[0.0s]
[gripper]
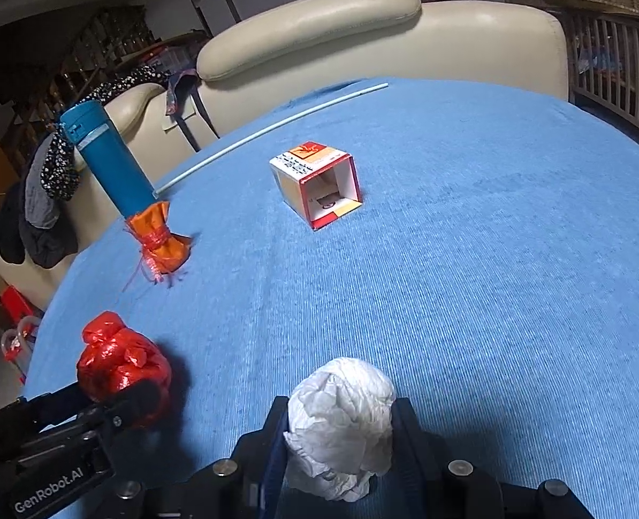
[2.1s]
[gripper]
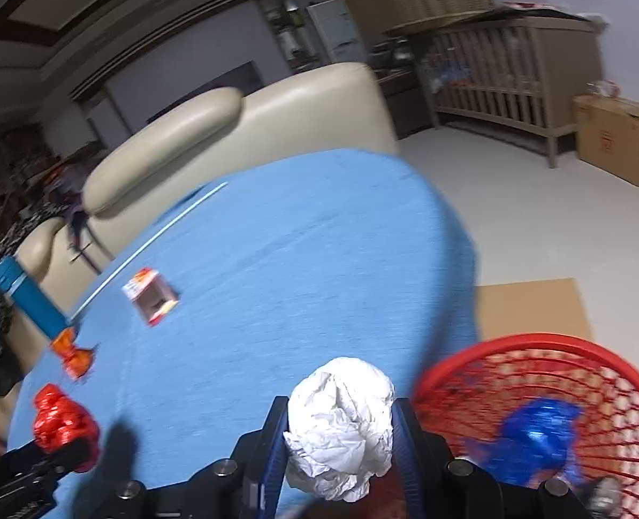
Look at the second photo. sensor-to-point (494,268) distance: 106 centimetres
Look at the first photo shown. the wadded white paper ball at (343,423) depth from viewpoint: 9 centimetres
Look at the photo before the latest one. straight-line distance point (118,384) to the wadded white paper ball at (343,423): 14 centimetres
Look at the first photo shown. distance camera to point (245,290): 24 centimetres
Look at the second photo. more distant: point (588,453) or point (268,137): point (268,137)
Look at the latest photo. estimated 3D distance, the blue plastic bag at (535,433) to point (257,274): 31 centimetres
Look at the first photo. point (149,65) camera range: 80 centimetres
